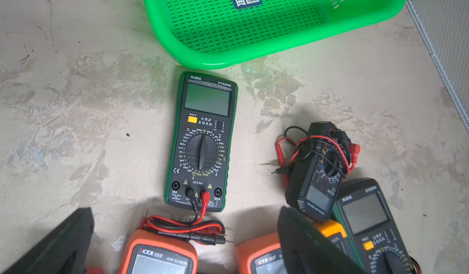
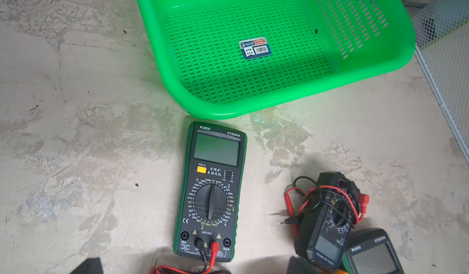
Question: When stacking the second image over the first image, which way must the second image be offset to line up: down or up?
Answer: Up

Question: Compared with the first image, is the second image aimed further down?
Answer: No

